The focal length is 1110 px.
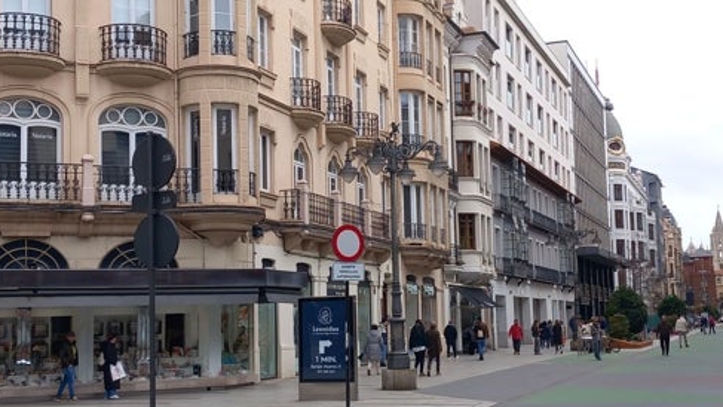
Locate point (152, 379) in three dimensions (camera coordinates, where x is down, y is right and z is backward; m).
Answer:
(1.65, -1.96, -10.41)

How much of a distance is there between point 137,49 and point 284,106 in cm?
593

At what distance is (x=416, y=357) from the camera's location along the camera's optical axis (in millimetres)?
33105

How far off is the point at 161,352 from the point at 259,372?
10.9 feet

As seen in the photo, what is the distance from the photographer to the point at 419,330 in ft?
109

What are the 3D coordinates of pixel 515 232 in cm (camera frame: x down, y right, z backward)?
(166, 888, -6399)

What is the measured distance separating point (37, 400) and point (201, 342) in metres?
4.70

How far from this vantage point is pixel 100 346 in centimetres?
2777

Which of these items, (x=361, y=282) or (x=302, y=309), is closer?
(x=302, y=309)

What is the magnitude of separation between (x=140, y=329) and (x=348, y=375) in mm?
13505

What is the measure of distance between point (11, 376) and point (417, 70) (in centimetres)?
2302

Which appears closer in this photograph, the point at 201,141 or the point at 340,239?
the point at 340,239

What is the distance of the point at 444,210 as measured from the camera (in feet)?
156

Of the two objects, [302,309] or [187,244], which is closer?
[302,309]

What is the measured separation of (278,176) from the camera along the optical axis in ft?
110

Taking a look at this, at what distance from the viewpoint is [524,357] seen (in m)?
48.5

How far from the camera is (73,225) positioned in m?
28.0

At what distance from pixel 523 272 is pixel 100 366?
40.3 metres

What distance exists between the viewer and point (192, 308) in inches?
1169

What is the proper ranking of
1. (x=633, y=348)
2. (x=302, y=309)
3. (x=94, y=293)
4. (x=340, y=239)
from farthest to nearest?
(x=633, y=348)
(x=94, y=293)
(x=302, y=309)
(x=340, y=239)

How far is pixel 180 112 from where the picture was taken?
2975 cm

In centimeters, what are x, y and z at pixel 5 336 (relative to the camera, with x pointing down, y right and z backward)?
(328, -879, -2732)

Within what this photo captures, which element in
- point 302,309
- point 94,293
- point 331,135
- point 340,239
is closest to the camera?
point 340,239
